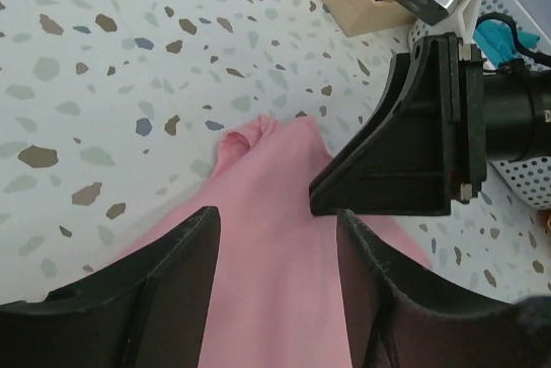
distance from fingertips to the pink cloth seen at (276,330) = 5.2 inches.
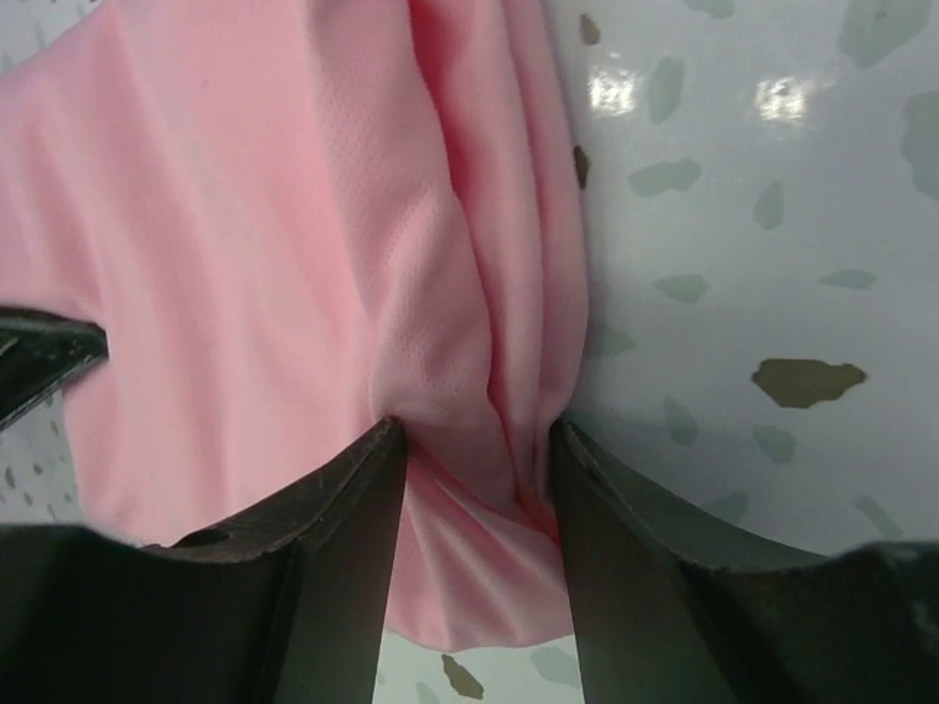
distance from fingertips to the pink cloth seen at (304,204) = 3.0 inches.
